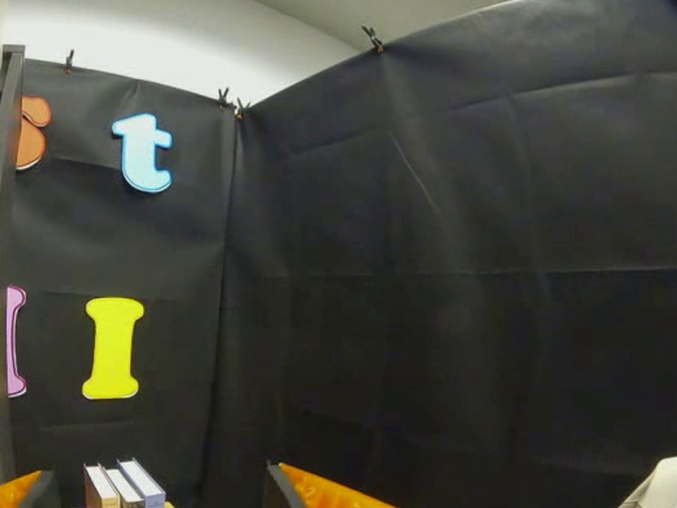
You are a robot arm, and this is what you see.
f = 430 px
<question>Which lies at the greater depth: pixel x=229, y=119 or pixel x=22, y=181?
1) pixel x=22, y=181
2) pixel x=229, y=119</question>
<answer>2</answer>
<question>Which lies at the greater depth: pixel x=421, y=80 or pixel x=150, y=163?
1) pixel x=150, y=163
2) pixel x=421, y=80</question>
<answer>1</answer>
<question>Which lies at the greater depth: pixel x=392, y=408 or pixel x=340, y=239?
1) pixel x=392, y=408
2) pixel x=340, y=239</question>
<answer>2</answer>
